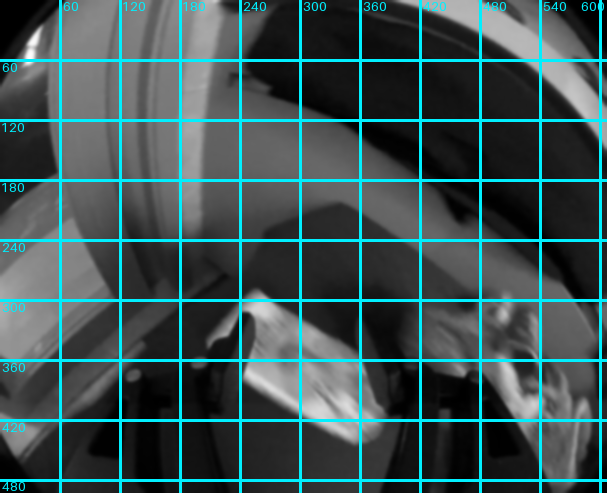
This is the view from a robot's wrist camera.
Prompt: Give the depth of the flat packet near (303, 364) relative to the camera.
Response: 12.5 cm

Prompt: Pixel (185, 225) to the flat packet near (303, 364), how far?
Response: 52.8 cm

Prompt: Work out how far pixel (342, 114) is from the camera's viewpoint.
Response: 23.1 cm

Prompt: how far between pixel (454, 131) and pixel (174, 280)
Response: 72.6 cm

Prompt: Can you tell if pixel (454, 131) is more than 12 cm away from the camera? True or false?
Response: True

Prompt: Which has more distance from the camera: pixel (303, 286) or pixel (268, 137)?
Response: Pixel (268, 137)

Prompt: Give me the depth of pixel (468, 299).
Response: 25.7 cm

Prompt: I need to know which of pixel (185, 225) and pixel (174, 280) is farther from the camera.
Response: Pixel (174, 280)

